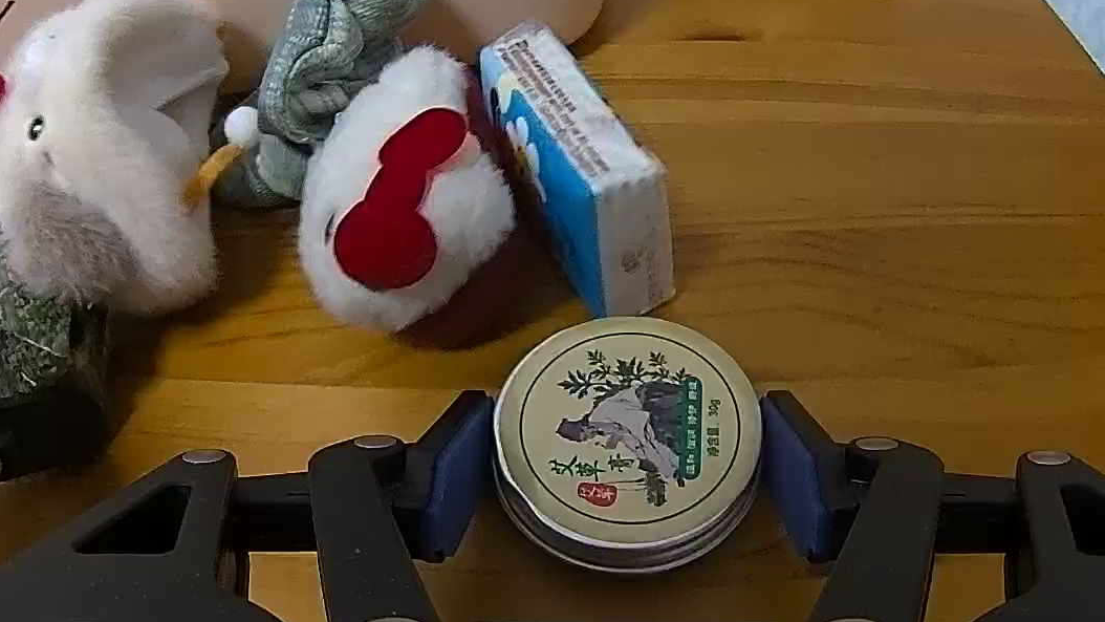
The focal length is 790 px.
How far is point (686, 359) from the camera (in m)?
0.135
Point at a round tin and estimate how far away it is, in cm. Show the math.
Location: (626, 426)
Endpoints: (495, 445), (760, 445)
Size in the image = 760 - 495 = 265 px
Real size ~ 4.3 cm
Depth = focal length * real size / size in the image = 790 * 4.3 / 265 = 12.8 cm
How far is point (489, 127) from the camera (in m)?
0.187
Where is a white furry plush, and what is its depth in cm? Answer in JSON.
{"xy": [96, 137], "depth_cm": 15.2}
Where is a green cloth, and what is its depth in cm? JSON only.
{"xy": [334, 42], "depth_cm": 17.9}
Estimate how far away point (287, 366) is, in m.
0.183
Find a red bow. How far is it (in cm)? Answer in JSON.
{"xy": [382, 241], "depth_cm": 14.8}
